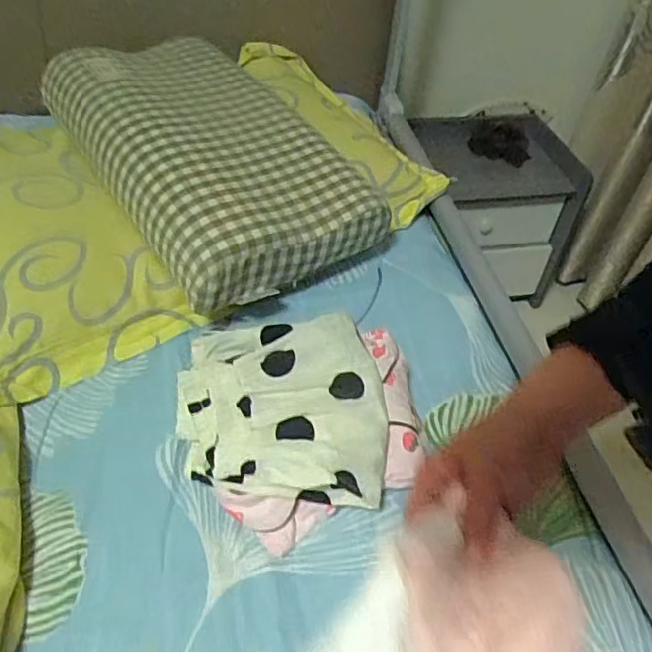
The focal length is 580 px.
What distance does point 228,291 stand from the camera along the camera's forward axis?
26.58 inches

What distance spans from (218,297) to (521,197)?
84.6 centimetres

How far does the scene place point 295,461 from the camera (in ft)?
1.723

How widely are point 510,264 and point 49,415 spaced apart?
3.490ft

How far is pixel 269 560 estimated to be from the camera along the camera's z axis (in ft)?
1.788

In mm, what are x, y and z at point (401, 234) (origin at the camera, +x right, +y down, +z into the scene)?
(111, -136, 862)

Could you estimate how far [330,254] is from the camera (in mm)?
743

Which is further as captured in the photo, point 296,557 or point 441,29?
point 441,29

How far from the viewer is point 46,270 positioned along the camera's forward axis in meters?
0.683

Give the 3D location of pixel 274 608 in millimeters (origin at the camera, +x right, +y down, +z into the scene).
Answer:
(-45, 251, 519)

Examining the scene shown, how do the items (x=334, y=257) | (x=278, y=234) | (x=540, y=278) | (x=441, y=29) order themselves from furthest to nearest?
(x=540, y=278) → (x=441, y=29) → (x=334, y=257) → (x=278, y=234)

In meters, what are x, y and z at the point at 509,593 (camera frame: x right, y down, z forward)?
(0.105, 0.153, 0.334)

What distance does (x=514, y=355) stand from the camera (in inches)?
37.00

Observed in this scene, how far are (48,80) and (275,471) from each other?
27.89 inches

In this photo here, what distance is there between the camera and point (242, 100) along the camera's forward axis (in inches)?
33.11

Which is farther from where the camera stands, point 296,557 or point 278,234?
point 278,234

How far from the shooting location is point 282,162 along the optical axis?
2.488ft

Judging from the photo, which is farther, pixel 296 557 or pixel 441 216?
pixel 441 216

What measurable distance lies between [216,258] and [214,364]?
0.124m

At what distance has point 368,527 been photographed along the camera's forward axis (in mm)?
566

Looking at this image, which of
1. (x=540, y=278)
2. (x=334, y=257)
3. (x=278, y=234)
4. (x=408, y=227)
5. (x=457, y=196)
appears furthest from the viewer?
(x=540, y=278)

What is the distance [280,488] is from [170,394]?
0.207m

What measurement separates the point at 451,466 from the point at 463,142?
1.099m
